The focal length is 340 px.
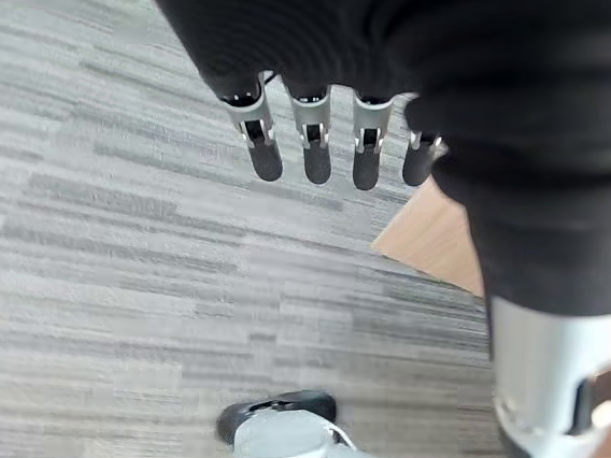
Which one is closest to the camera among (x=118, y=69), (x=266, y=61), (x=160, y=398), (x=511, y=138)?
(x=511, y=138)

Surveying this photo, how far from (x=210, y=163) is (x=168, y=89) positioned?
0.668ft

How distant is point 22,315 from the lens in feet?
1.564

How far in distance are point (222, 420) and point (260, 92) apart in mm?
482

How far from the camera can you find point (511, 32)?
45mm

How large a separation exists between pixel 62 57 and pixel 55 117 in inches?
6.28

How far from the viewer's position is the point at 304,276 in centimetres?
61.6

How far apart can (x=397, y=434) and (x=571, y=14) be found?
60.1 centimetres

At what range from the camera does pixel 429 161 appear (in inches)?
6.48

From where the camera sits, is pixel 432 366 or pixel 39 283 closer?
pixel 39 283

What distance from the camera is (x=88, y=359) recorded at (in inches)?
18.48

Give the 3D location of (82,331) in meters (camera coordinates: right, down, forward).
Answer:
(-0.311, 0.145, 0.484)

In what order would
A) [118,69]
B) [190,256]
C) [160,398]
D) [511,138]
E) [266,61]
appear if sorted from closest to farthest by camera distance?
[511,138] → [266,61] → [160,398] → [190,256] → [118,69]

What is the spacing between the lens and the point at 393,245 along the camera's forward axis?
610 millimetres

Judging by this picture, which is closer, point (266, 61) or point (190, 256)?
point (266, 61)

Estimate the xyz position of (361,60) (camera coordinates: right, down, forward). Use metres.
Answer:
(0.013, -0.037, 0.077)

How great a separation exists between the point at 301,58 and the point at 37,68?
0.832m

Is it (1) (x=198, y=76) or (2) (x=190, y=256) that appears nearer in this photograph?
(2) (x=190, y=256)

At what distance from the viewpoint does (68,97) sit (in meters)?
0.675

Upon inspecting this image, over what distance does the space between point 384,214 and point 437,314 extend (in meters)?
0.244

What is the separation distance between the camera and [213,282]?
569mm

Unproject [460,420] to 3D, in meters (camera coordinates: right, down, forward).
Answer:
(0.269, 0.333, 0.548)

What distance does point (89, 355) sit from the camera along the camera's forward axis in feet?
1.547
